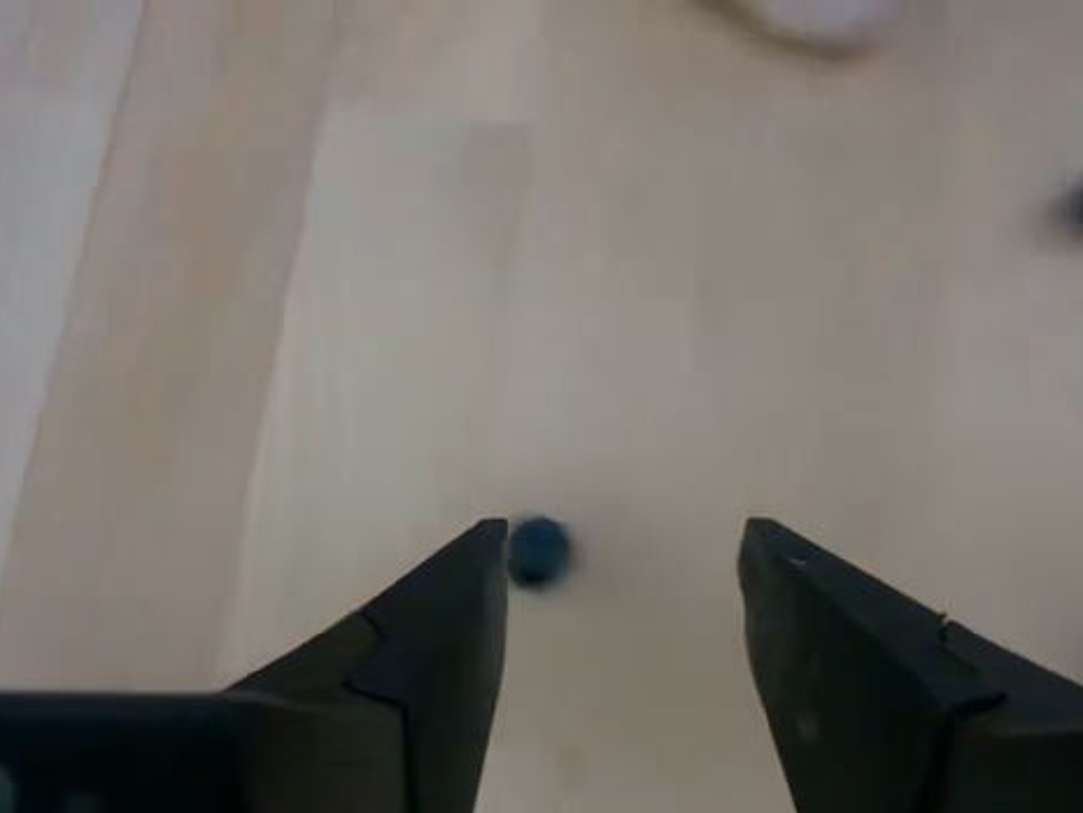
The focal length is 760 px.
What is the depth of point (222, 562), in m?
0.156
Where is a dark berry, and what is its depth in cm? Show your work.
Position in the image: (539, 553)
Edge pixels: (541, 515), (541, 590)
Size in the image = 590 - 515 = 75 px
True size ≈ 1.5 cm
Depth = focal length × true size / size in the image = 760 × 1.5 / 75 = 15.2 cm
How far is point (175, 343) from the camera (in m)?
0.165
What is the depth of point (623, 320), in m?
0.165
